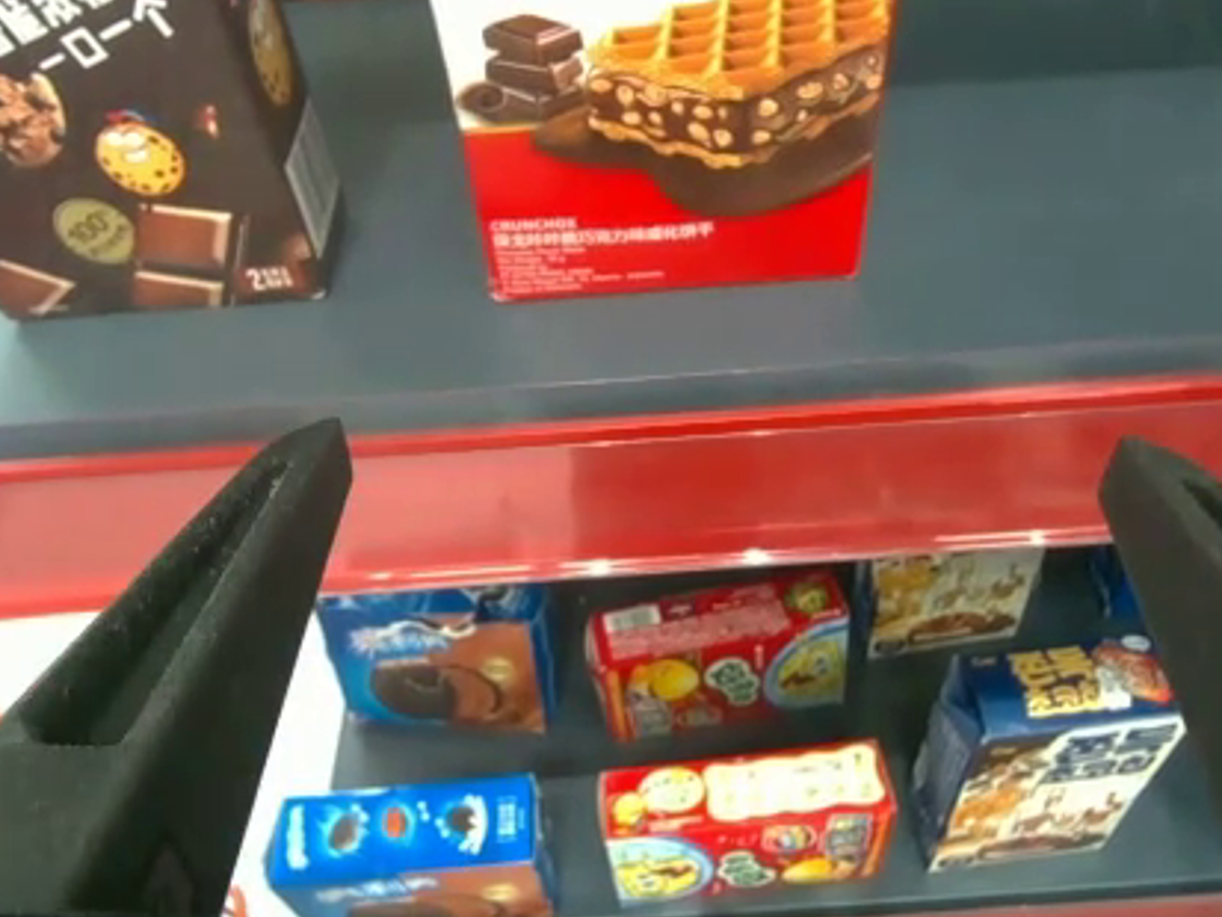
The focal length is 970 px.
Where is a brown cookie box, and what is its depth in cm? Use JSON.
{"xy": [78, 102], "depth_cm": 20.8}
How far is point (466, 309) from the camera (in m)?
0.25
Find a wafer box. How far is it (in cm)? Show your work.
Pixel: (670, 93)
Opposite edges: (466, 136), (874, 136)
Size in pixels = 874 - 466 = 408 px
Actual size ≈ 9.7 cm
Distance from the camera = focal length * actual size / size in pixels = 970 * 9.7 / 408 = 23.1 cm
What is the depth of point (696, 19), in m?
0.21
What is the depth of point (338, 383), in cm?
23.3
